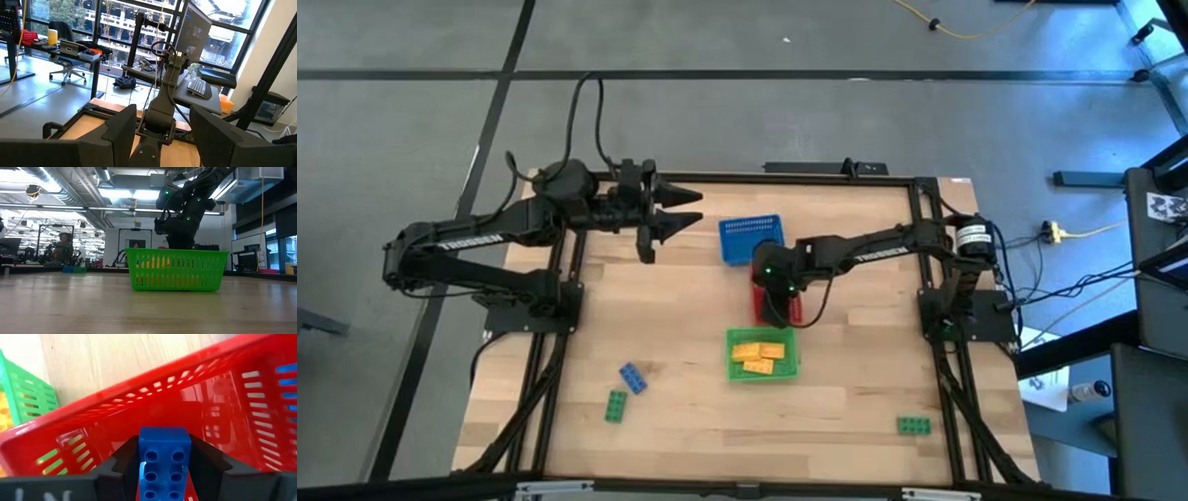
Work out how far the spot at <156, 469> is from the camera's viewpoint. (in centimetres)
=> 9.4
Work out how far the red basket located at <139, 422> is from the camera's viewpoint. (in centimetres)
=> 13.8
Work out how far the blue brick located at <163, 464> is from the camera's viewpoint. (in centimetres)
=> 9.3
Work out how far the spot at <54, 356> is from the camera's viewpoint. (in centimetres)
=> 15.0
